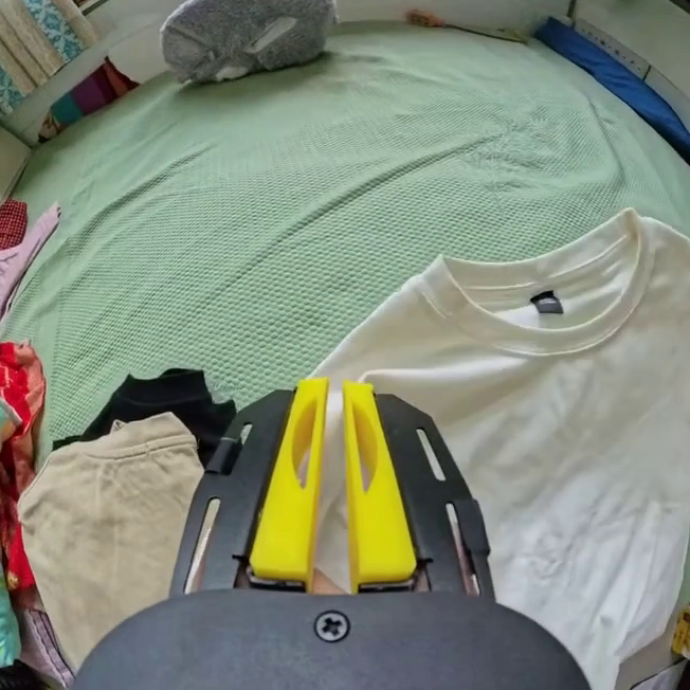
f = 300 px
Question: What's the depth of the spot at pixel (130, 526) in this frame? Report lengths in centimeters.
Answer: 14.8 cm

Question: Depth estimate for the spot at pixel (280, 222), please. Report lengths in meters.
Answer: 0.315 m

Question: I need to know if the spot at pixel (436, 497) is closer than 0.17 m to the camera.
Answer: Yes

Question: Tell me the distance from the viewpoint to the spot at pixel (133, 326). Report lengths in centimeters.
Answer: 29.3 cm

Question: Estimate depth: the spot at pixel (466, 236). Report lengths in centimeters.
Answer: 29.4 cm

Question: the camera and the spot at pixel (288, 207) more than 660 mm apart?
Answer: No

